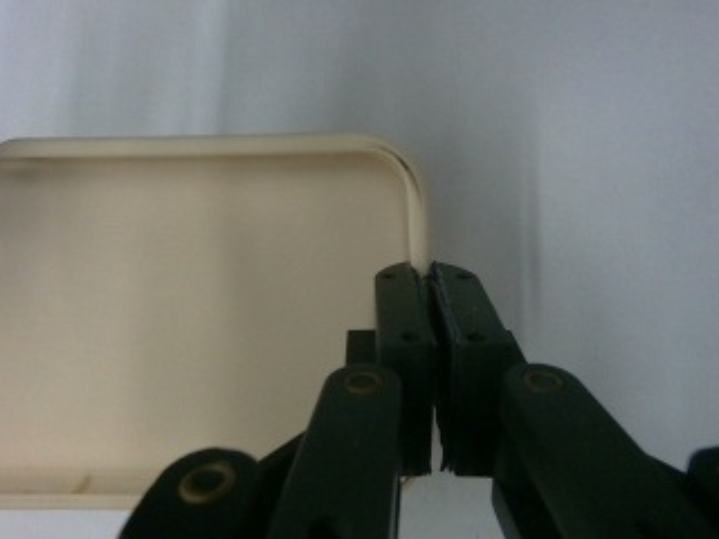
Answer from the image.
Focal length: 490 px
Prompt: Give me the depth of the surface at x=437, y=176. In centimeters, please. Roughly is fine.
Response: 15 centimeters

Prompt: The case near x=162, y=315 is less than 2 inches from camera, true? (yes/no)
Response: No

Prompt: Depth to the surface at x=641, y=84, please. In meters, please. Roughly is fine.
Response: 0.13 meters

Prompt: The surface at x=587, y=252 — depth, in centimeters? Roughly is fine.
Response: 13 centimeters

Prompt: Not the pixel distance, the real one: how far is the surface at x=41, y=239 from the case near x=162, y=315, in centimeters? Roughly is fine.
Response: 3 centimeters

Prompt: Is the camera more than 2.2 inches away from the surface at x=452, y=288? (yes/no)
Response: Yes

